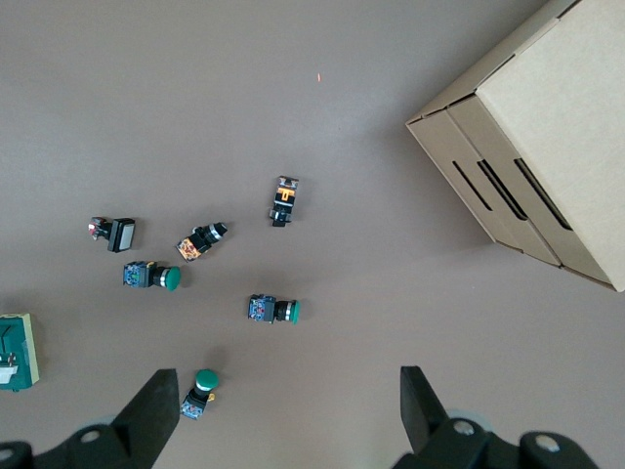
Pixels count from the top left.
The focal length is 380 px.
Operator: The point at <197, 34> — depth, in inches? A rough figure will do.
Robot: 21 in
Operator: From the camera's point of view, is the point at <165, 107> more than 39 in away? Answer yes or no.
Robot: no
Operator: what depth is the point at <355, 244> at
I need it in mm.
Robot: 604 mm
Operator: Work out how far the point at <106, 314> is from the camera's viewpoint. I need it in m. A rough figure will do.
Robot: 0.62 m
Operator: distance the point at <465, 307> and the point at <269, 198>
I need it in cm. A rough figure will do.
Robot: 37 cm
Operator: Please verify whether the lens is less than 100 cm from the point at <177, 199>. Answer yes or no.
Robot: yes
